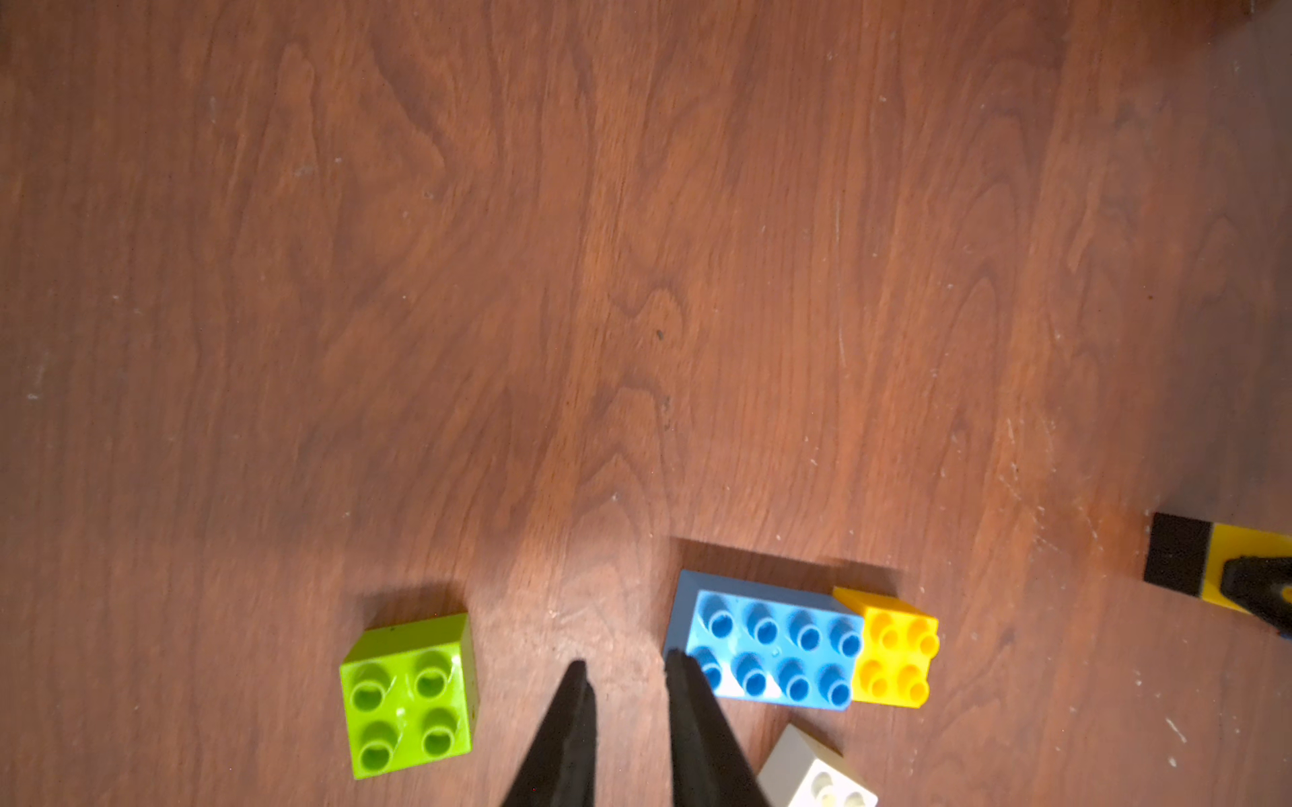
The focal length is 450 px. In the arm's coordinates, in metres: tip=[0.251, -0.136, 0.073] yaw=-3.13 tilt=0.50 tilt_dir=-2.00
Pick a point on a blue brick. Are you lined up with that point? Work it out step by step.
Blue brick: at (774, 643)
Spot straight below the gripper: (599, 561)
Error right in the picture ≈ 0.054 m
Error up in the picture ≈ -0.022 m
Picture right, in the arm's axes = (cos(yaw), sin(yaw)) = (cos(-3.13), sin(-3.13)) = (-1.000, -0.012)
Picture up, in the arm's axes = (-sin(yaw), cos(yaw)) = (0.012, -1.000)
Move = error right · picture right + error up · picture up = 0.054 · (-1.000, -0.012) + (-0.022) · (0.012, -1.000) = (-0.054, 0.021) m
New position = tip + move = (0.251, -0.136) + (-0.054, 0.021) = (0.197, -0.115) m
Length of the move = √((-0.054)² + 0.021²) = 0.058 m
Lined up (within 0.02 m)? 0.058 ≥ 0.02, so no
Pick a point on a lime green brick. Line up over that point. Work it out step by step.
Lime green brick: at (410, 665)
Spot straight below the gripper: (599, 561)
Error right in the picture ≈ -0.055 m
Error up in the picture ≈ -0.017 m
Picture right, in the arm's axes = (cos(yaw), sin(yaw)) = (cos(-3.13), sin(-3.13)) = (-1.000, -0.012)
Picture up, in the arm's axes = (-sin(yaw), cos(yaw)) = (0.012, -1.000)
Move = error right · picture right + error up · picture up = -0.055 · (-1.000, -0.012) + (-0.017) · (0.012, -1.000) = (0.055, 0.018) m
New position = tip + move = (0.251, -0.136) + (0.055, 0.018) = (0.306, -0.118) m
Length of the move = √(0.055² + 0.018²) = 0.058 m
Lined up to begin with (within 0.02 m)? 0.058 ≥ 0.02, so no
